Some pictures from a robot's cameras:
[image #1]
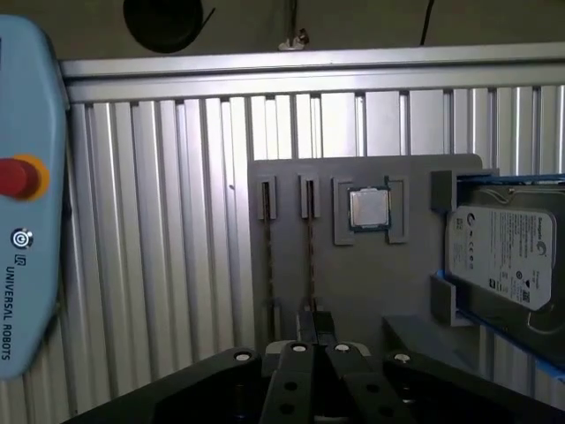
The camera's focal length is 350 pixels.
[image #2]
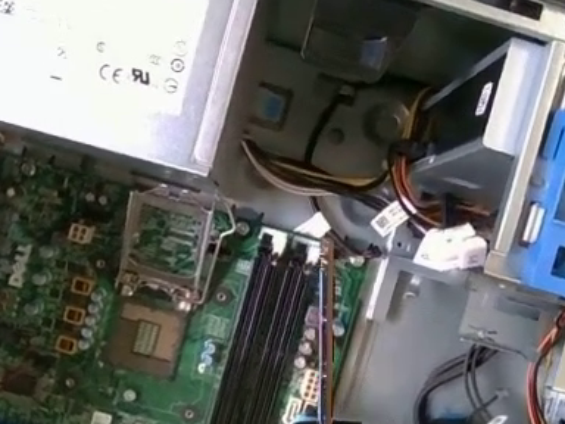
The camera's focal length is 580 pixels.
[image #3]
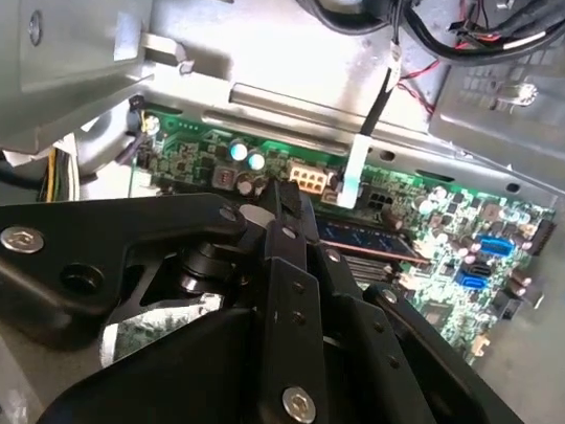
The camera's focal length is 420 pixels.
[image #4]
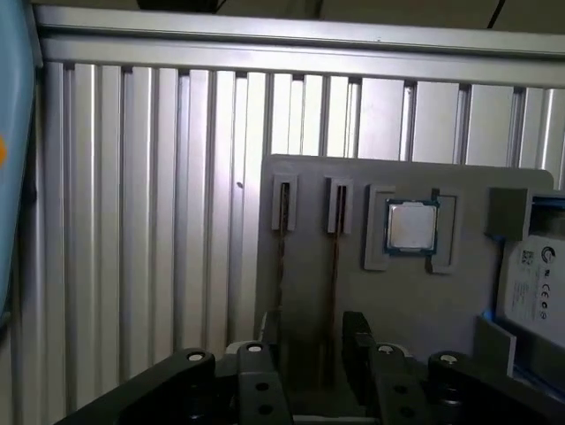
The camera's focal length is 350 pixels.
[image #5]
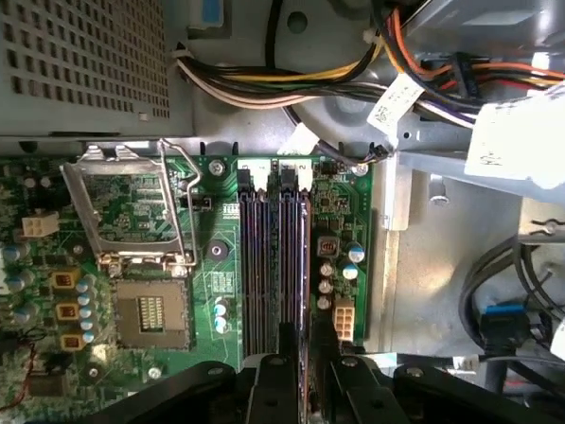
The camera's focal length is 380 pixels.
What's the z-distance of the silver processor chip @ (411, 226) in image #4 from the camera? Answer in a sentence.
It's 23.3 cm away.
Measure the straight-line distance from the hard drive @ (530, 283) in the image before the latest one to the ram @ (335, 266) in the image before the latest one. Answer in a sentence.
I'd say 12.1 cm.
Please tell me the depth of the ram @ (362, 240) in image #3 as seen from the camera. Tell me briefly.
Roughly 21.4 cm from the viewpoint.
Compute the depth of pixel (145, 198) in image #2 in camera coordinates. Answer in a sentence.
The camera is 32.7 cm from pixel (145, 198) in image #2.
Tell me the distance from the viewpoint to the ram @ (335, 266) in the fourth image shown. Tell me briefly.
Approximately 24.4 cm.
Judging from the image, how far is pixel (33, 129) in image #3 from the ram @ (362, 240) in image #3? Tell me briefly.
Looks like 16.9 cm.
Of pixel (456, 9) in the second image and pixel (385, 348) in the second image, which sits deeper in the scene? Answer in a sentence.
Pixel (385, 348) in the second image is further.
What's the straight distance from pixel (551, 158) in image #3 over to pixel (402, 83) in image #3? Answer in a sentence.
It's about 9.5 cm.
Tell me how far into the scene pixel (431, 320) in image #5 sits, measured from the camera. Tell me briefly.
Approximately 22.4 cm.
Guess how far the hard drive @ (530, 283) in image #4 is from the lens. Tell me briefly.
Around 21.5 cm.
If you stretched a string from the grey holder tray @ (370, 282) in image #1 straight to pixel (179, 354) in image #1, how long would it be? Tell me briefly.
18.8 cm or so.
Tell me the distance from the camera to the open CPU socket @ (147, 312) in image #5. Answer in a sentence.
I'd say 20.5 cm.
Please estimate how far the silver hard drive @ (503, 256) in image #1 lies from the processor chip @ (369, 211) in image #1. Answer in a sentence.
My estimate is 10.3 cm.
